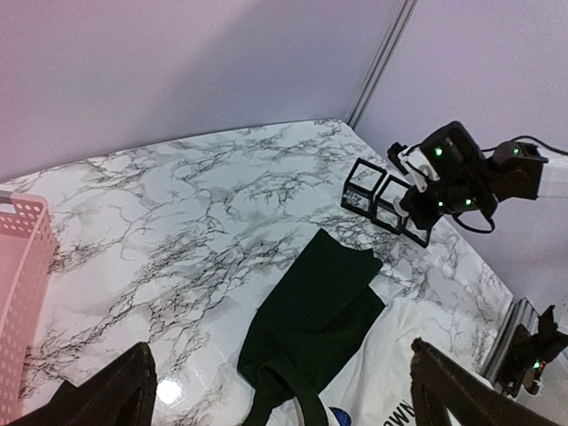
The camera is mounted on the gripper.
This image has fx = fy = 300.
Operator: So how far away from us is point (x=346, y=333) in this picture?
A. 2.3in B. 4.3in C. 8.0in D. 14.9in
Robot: D
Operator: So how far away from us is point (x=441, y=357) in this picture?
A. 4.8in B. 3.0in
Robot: B
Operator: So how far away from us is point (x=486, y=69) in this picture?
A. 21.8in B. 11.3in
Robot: A
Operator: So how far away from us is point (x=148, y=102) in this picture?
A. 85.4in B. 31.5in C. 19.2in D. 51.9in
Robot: C
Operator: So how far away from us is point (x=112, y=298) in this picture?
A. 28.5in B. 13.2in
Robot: B
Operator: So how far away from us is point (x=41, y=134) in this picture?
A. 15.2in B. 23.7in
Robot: A
